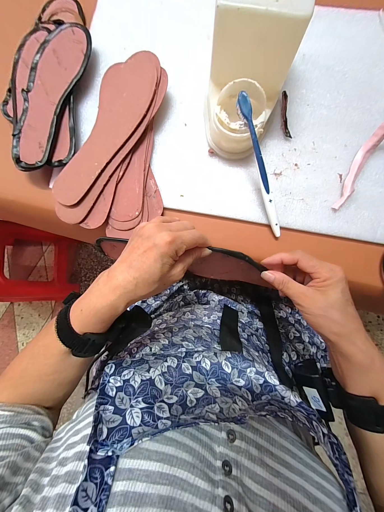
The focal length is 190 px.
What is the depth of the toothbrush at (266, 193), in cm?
25.9
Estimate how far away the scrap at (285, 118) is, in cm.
29.0
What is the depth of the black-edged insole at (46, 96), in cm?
28.4
